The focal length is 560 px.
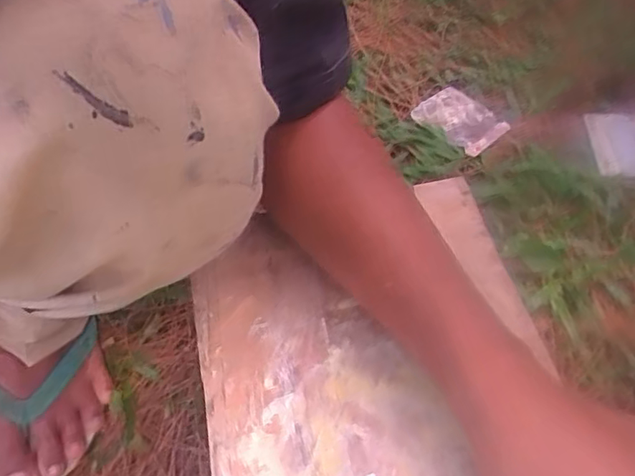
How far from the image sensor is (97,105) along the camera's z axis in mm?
170

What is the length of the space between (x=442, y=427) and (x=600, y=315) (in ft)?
1.116

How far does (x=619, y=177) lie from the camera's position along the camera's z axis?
68.6 cm

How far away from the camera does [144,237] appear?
7.99 inches

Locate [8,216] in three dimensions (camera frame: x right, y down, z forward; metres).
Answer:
(-0.100, -0.007, 0.180)

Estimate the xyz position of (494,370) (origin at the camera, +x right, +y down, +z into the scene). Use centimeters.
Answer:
(8.1, 6.1, 25.5)

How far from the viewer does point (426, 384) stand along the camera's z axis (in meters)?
0.317

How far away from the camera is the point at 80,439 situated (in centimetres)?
47.9

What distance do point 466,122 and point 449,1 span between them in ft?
0.854

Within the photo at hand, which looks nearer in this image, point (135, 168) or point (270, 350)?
point (135, 168)

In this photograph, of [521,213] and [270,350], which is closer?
[270,350]

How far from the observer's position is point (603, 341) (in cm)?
54.9

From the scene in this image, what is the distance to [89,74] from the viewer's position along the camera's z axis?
0.169 metres

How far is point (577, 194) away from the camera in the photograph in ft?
2.090

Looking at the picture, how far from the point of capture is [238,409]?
319 millimetres

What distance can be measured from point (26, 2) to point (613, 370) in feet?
1.865

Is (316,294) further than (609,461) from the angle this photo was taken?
Yes

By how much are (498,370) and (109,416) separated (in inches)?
14.66

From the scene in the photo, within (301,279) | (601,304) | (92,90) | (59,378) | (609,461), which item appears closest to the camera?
(92,90)

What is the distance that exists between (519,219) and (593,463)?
426 mm

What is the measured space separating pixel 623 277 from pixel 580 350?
4.38 inches

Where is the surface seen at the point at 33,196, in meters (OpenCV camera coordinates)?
(-0.089, -0.013, 0.174)

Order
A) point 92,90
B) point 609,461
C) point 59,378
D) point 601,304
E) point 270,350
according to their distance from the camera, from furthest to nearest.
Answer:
point 601,304 → point 59,378 → point 270,350 → point 609,461 → point 92,90
